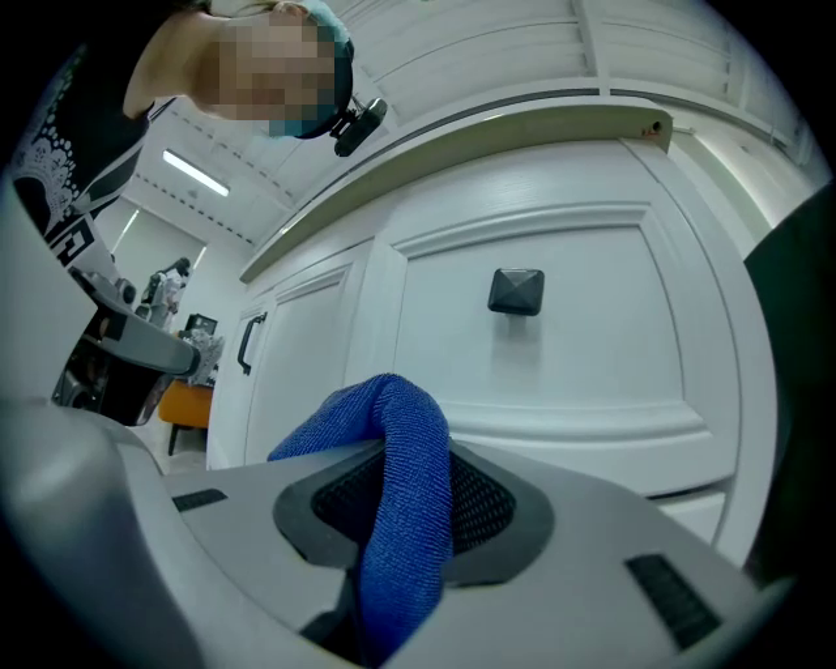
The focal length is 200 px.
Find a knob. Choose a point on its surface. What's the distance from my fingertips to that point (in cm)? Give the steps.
Where the fingertips would meet: at (405, 433), depth ≈ 10.7 cm
Knob: at (515, 290), depth ≈ 10.5 cm
Forward = object depth - fingertip depth = 10.5 - 10.7 = -0.2 cm
Right of the fingertips ≈ 6.3 cm
Down from the fingertips ≈ -8.2 cm
Total distance = sqrt(forward^2 + right^2 + down^2) = sqrt((-0.2)^2 + 6.3^2 + (-8.2)^2) = 10.3 cm
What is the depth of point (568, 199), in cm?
11.2
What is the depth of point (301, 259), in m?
0.328
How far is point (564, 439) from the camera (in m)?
0.082
